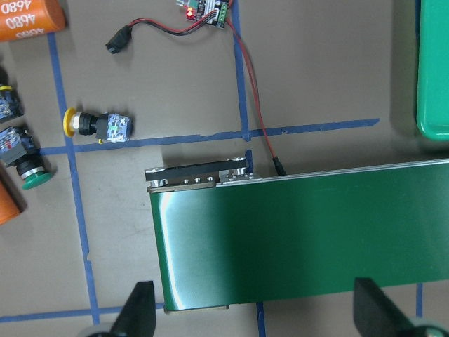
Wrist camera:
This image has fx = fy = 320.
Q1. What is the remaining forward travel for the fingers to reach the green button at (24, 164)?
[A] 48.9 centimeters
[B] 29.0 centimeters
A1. B

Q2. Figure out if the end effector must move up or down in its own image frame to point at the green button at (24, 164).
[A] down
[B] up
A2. B

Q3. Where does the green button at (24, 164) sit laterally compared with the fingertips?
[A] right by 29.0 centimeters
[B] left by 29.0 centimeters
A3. B

